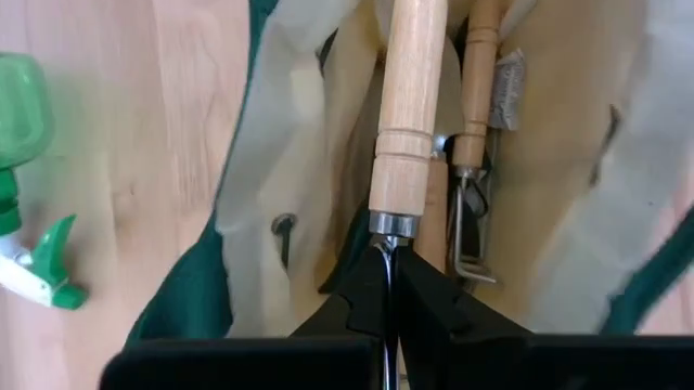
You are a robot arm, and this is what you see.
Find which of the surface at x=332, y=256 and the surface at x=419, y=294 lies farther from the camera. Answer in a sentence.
The surface at x=332, y=256 is more distant.
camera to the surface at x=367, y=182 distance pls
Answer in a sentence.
It's about 206 millimetres away.
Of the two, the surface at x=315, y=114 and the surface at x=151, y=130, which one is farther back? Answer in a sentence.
The surface at x=151, y=130 is more distant.
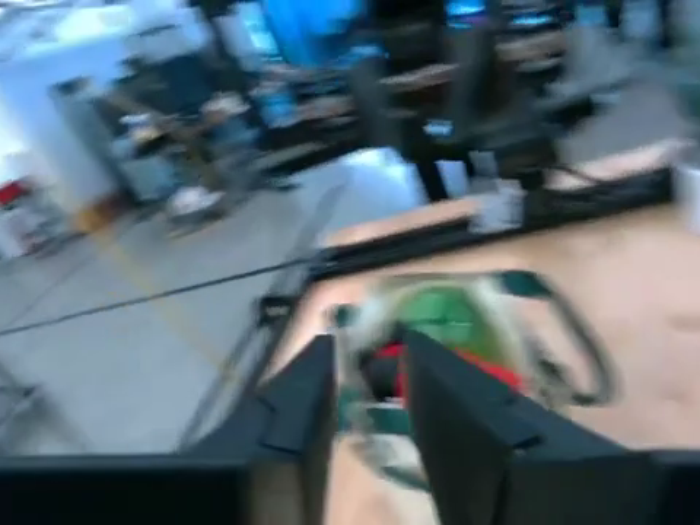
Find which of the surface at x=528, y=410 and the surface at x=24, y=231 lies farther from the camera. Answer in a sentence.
The surface at x=24, y=231 is more distant.
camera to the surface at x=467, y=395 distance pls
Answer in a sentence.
It's about 74 millimetres away.
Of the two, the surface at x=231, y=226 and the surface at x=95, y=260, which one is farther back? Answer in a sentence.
The surface at x=95, y=260 is more distant.
